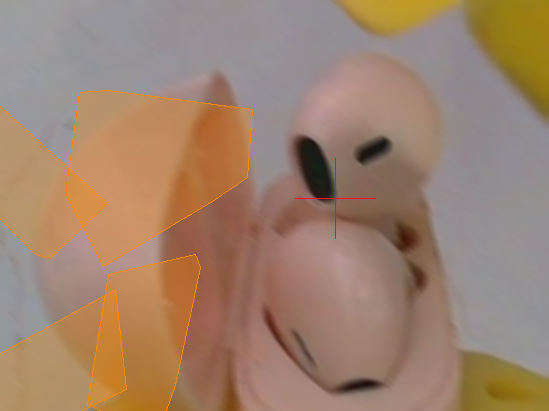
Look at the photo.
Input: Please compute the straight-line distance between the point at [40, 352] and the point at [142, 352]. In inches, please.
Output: About 10.4 in, straight-line.
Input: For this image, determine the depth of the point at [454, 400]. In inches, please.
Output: Approximately 2.6 in.
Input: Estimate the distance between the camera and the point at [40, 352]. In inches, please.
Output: Approximately 12.4 in.
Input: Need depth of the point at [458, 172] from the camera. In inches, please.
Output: I'd estimate 13.2 in.
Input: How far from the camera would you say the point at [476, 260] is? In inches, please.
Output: I'd estimate 11.9 in.
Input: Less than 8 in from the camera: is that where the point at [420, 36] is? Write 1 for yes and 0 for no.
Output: 0
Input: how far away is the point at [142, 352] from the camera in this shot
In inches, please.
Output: Around 2.6 in.
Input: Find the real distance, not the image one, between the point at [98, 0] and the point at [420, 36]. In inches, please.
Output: Best guess: 8.3 in.
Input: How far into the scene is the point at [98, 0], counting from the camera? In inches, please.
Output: It's roughly 19.4 in from the lens.
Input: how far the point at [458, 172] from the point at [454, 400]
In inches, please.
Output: Roughly 11.0 in.
